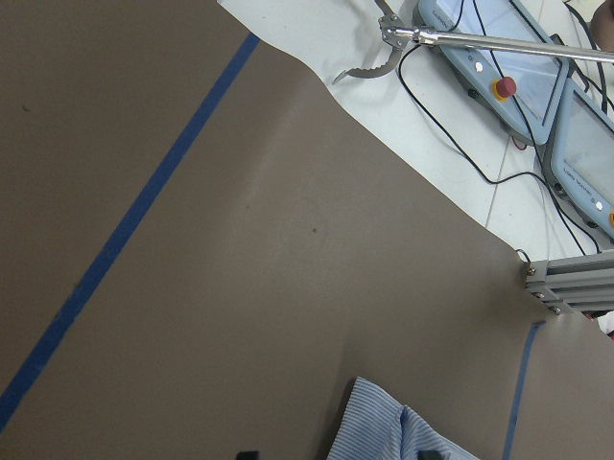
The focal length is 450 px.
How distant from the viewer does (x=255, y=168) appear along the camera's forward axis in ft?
1.110

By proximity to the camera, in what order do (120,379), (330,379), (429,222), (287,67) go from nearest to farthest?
(120,379), (330,379), (287,67), (429,222)

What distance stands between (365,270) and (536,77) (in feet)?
1.809

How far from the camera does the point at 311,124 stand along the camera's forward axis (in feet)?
1.228

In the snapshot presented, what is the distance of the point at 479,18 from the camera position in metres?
0.667

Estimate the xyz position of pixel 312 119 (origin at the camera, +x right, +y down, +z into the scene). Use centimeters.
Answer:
(0.4, -9.6, 37.6)

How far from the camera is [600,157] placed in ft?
2.540

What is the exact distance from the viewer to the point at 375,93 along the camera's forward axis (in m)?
0.567

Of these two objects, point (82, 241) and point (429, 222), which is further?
point (429, 222)

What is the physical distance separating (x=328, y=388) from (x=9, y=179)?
252 millimetres

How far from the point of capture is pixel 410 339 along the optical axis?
38.6 cm

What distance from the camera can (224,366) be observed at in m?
0.298

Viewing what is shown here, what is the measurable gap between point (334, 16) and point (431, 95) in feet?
0.568

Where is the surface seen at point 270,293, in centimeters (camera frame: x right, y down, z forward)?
(-2.7, 4.5, 32.5)

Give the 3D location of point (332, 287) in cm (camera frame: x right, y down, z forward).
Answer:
(2.0, 4.4, 35.5)

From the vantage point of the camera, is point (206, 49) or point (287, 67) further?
point (287, 67)

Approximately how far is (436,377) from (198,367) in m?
0.216

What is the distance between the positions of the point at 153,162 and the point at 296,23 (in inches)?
12.27

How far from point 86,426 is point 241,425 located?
9.4 cm

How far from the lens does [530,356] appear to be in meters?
0.465

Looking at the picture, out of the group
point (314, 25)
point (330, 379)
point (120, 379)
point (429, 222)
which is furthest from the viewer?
point (314, 25)

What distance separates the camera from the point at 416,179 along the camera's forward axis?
42.8cm

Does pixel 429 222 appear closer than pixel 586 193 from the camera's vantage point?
Yes
